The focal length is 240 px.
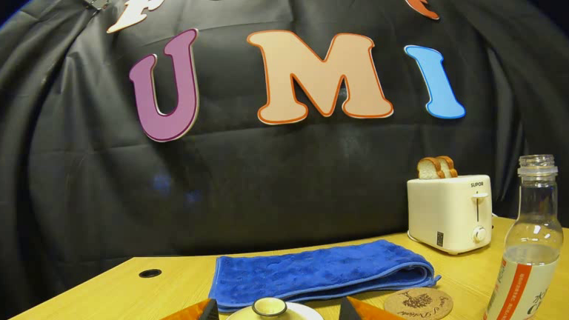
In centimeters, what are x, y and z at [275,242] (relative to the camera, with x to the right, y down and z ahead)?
(-2.0, 22.7, 54.4)

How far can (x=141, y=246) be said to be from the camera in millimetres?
512

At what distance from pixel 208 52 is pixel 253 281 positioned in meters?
0.620

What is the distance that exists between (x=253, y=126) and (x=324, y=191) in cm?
23.8

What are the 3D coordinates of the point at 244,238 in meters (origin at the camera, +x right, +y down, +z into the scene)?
(-0.099, 0.217, 0.541)

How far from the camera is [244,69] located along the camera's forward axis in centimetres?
55.8

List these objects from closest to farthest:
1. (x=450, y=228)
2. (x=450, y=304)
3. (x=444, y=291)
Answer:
(x=450, y=304), (x=444, y=291), (x=450, y=228)

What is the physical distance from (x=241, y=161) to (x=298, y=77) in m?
0.271

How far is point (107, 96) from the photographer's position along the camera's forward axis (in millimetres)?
546

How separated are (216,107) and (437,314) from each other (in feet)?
1.979

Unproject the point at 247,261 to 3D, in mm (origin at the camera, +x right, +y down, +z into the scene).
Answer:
(-66, 198, 373)

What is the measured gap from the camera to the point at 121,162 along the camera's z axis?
1.744 feet

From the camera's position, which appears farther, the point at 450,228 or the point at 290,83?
the point at 290,83

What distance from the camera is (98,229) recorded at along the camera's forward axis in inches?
19.00

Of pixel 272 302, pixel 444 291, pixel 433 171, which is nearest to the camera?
pixel 272 302

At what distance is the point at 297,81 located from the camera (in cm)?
55.0

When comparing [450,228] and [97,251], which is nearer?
[450,228]

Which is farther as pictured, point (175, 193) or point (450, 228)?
point (175, 193)

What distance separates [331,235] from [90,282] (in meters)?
0.579

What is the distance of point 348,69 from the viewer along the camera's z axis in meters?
0.569

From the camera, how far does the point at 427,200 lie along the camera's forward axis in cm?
42.3

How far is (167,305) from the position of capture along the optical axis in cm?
24.9

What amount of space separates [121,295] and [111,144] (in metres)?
0.459
